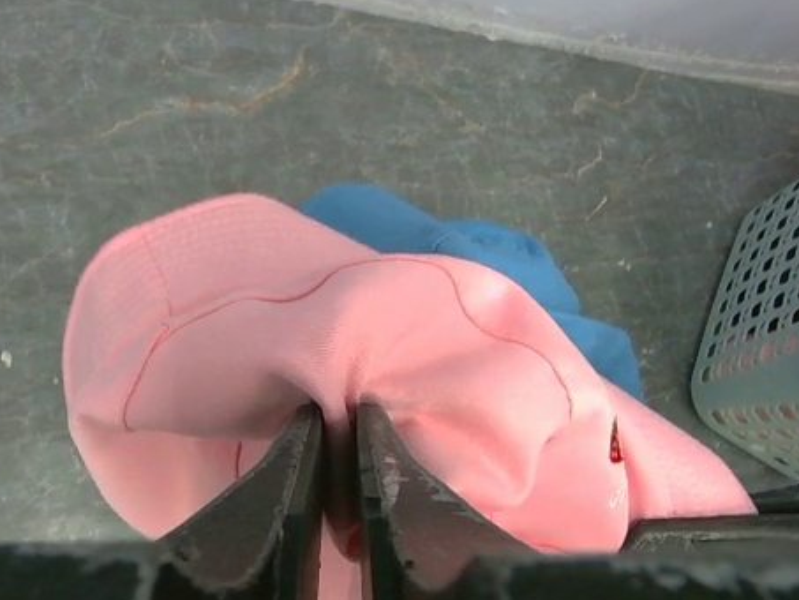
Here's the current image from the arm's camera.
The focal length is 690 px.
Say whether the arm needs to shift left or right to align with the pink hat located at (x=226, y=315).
left
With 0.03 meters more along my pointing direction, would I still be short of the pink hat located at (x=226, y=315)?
no
